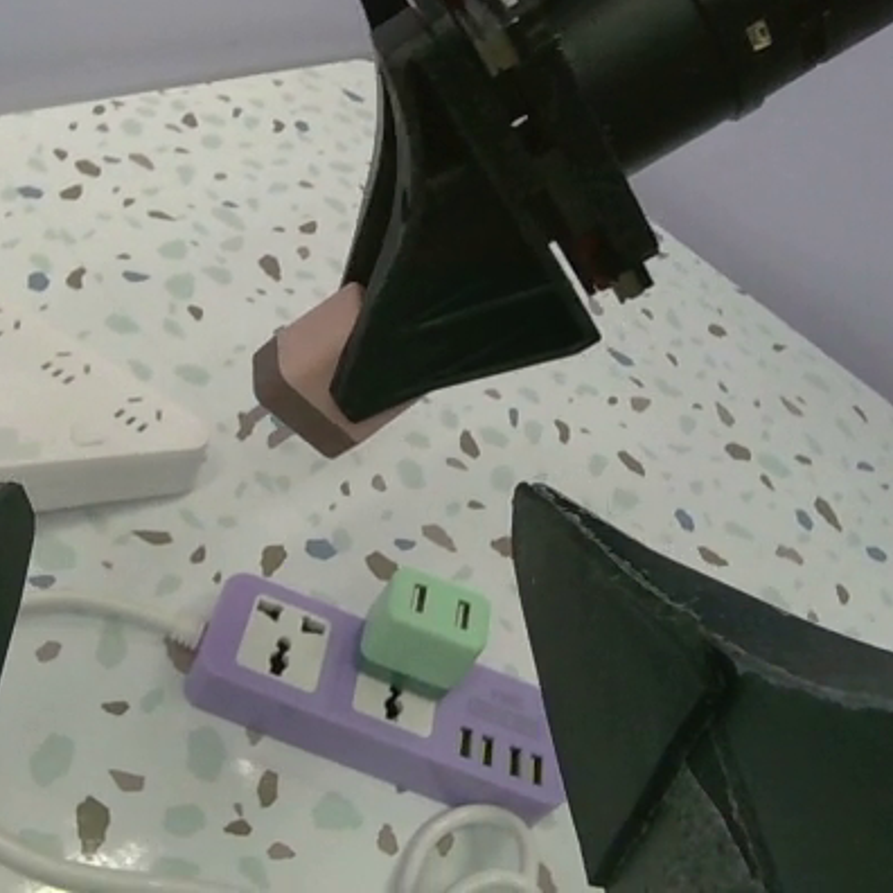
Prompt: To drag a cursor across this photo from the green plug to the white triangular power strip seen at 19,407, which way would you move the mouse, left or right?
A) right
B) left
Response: B

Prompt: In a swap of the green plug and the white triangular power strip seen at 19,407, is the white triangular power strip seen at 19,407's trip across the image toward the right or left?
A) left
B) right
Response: B

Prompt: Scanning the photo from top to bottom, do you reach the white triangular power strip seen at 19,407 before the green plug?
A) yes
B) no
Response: A

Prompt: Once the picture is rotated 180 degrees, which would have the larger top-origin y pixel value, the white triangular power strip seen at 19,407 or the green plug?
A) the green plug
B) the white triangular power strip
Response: B

